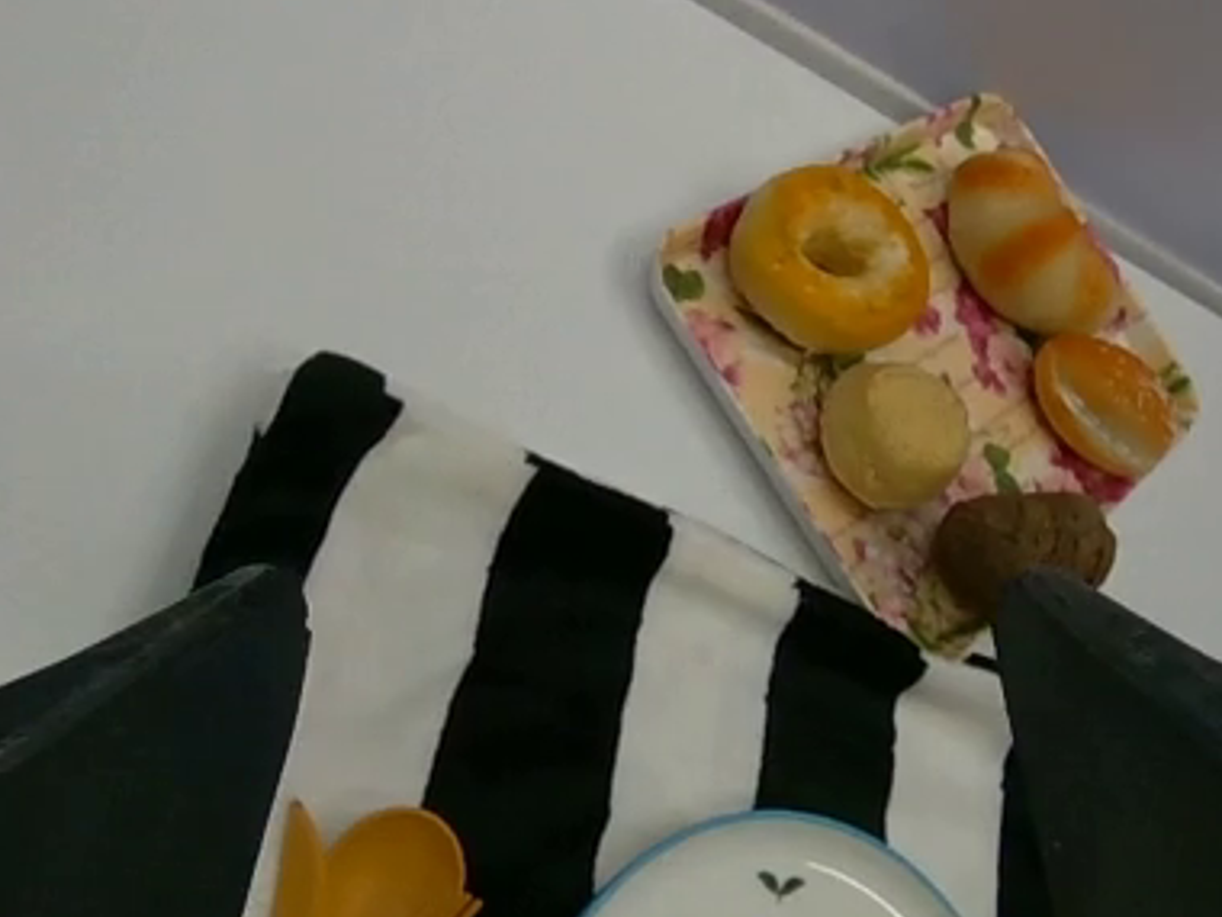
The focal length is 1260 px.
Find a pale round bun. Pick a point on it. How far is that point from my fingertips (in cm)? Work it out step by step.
Where the fingertips would meet: pixel (647, 580), depth ≈ 14.9 cm
Pale round bun: pixel (889, 432), depth ≈ 50.1 cm
Ahead = object depth - fingertip depth = 50.1 - 14.9 = 35.2 cm
Right of the fingertips ≈ 8.2 cm
Down from the fingertips ≈ -2.0 cm
Distance = √(ahead² + right² + down²) = √(35.2² + 8.2² + (-2.0)²) = 36.2 cm
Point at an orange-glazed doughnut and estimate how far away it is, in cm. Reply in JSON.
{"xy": [831, 255], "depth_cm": 53.9}
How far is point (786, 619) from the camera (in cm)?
47.4
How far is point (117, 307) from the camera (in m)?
0.390
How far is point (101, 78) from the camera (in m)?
0.417
